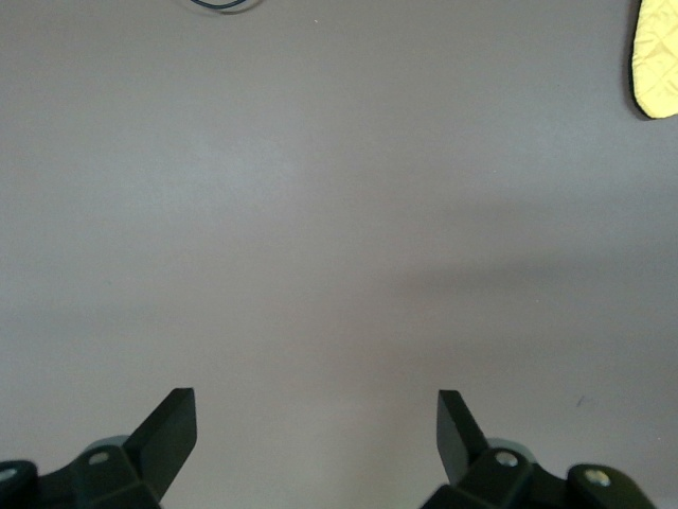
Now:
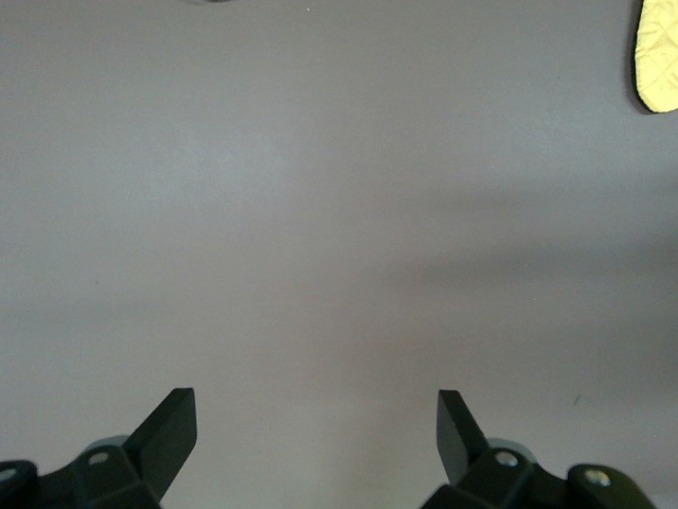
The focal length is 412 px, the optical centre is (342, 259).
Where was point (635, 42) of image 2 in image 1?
[632, 51]
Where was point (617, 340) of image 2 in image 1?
[618, 342]
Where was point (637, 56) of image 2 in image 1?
[634, 64]
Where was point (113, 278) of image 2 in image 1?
[125, 279]
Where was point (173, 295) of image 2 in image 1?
[182, 296]
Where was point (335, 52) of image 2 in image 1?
[341, 61]
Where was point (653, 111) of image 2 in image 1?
[650, 117]
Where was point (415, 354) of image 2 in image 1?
[419, 355]
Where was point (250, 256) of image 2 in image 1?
[258, 257]
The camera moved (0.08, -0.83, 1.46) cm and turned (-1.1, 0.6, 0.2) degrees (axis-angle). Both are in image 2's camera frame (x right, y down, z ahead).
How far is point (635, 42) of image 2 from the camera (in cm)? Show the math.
In image 1: (632, 51)
Lens distortion: small
Without the rotation = (632, 51) rotated by (1.1, -0.6, -0.2) degrees = (628, 42)
Shift in x = 628 - 635 = -7 px, too small to triangulate
Depth ≈ 52.9 cm
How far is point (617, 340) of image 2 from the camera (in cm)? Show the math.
In image 1: (618, 342)
Lens distortion: small
Without the rotation = (618, 342) rotated by (1.1, -0.6, -0.2) degrees = (611, 332)
Shift in y = 332 - 340 = -8 px, too small to triangulate
Depth ≈ 61.2 cm
